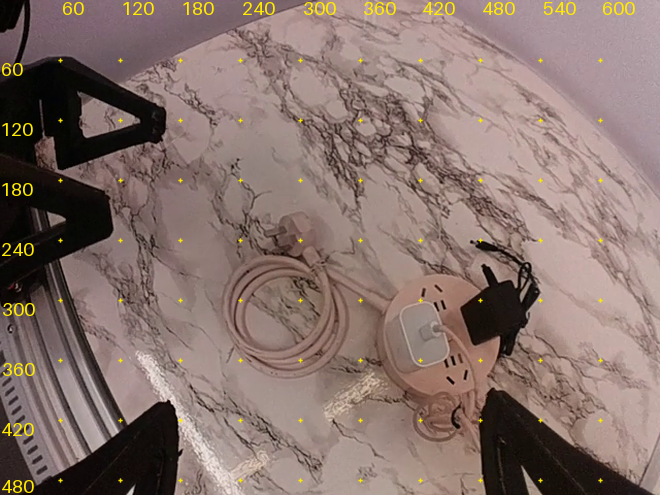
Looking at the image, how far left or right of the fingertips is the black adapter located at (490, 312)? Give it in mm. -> right by 118
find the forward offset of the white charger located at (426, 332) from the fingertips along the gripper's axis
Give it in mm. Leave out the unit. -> 112
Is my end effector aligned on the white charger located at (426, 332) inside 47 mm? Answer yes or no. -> No.
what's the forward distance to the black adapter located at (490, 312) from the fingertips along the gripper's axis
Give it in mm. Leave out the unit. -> 123
